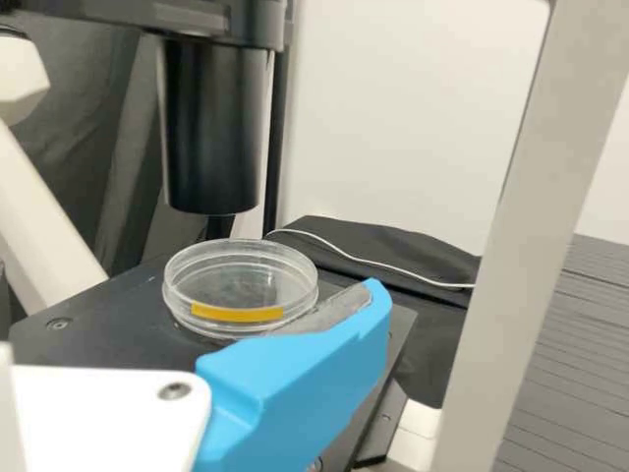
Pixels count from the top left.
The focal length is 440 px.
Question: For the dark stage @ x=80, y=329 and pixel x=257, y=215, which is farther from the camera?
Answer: pixel x=257, y=215

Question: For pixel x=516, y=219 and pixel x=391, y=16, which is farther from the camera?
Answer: pixel x=391, y=16

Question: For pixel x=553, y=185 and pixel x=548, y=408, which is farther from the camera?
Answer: pixel x=548, y=408

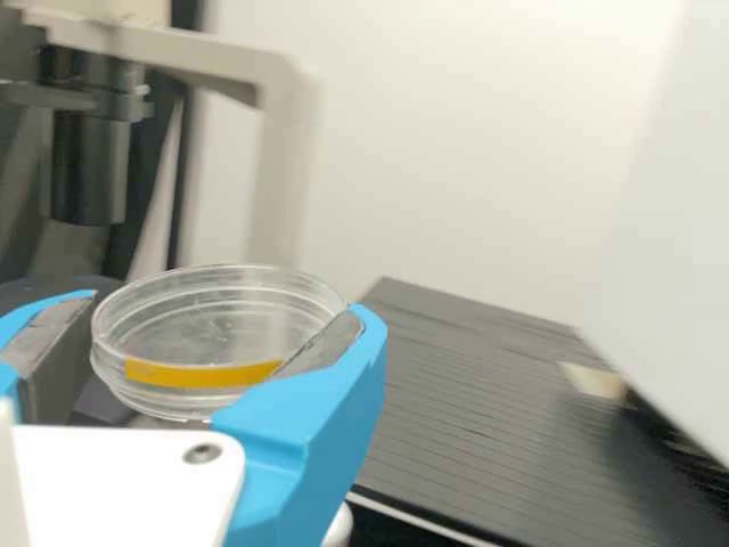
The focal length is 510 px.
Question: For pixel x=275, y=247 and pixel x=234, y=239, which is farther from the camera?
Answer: pixel x=234, y=239

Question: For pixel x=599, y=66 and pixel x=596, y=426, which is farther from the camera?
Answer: pixel x=599, y=66

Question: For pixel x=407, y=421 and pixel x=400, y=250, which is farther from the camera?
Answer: pixel x=400, y=250

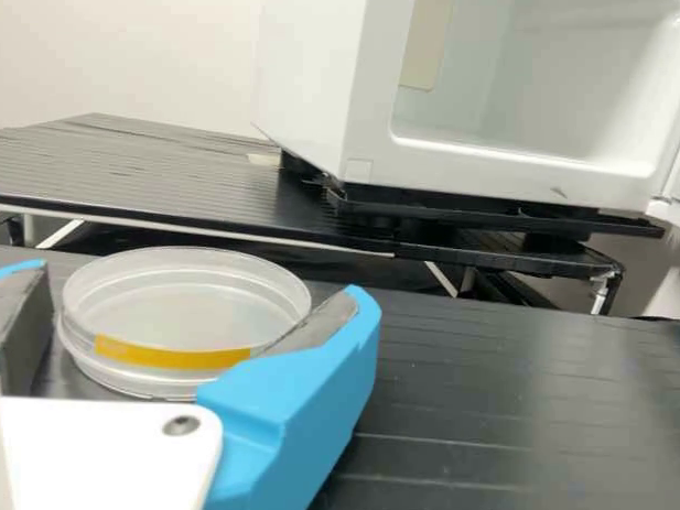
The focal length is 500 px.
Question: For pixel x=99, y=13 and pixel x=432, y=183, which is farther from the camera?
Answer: pixel x=99, y=13

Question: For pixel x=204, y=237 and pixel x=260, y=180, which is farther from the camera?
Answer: pixel x=260, y=180

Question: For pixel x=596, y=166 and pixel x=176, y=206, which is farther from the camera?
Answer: pixel x=596, y=166

